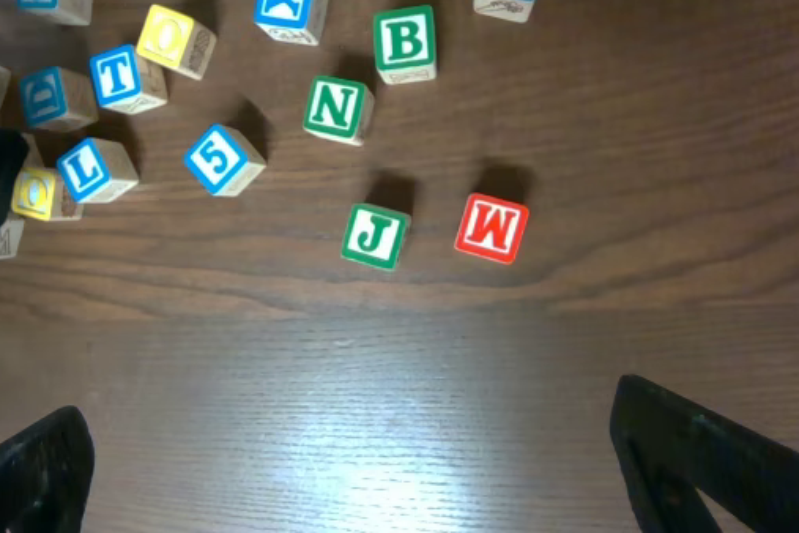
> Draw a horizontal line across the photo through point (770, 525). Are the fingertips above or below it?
The fingertips appear above point (770, 525) in the photo.
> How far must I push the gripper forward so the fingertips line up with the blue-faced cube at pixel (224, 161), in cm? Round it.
Roughly 21 cm.
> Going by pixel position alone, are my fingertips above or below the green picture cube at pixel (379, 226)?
The fingertips appear below the green picture cube at pixel (379, 226) in the image.
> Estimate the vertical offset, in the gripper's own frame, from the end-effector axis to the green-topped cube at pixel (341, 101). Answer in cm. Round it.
Shift 3 cm up.
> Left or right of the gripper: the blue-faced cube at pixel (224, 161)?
Confirmed: left.
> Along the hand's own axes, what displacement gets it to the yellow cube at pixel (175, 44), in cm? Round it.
Go 9 cm left, 6 cm up and 24 cm forward.
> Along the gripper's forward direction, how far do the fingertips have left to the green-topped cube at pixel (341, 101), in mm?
It's 205 mm.
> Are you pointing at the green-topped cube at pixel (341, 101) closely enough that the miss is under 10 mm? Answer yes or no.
No.
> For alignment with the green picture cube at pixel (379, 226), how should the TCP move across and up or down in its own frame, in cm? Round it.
Go 2 cm right and 3 cm down.
